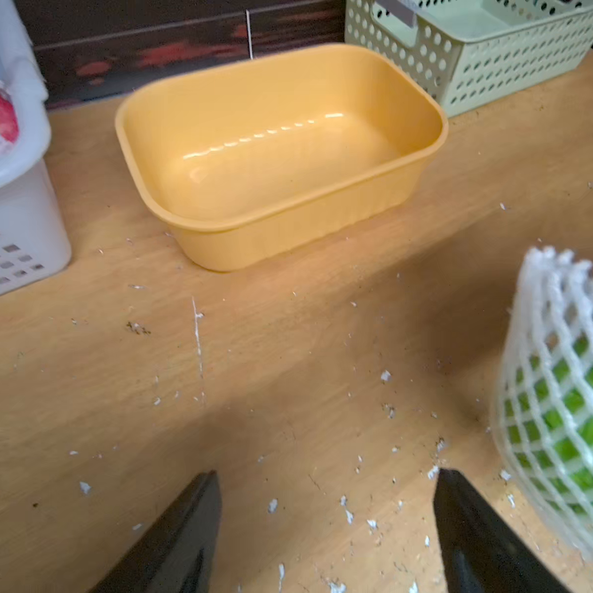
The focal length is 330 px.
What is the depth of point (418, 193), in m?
0.320
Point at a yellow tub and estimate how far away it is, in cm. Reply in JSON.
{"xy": [272, 149], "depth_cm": 32.5}
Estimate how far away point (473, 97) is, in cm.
37.4
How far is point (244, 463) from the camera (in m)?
0.199
